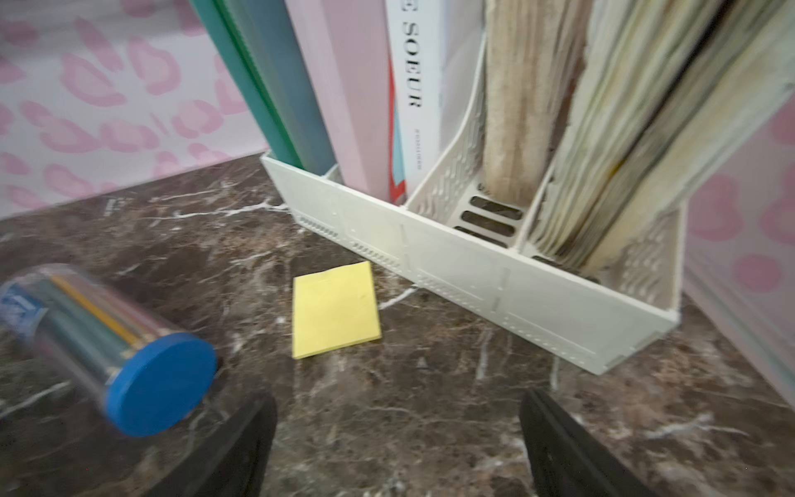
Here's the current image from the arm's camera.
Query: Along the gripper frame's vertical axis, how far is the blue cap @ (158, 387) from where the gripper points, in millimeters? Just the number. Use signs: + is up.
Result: -85
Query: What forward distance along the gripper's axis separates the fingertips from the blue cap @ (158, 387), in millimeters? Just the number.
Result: 74
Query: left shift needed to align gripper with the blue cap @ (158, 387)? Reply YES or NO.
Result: YES.
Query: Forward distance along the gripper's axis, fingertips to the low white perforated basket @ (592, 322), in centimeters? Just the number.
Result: 7.4
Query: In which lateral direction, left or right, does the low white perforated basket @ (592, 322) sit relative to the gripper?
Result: right
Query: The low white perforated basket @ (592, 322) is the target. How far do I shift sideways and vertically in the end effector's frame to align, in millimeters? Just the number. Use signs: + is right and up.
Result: (121, -26)
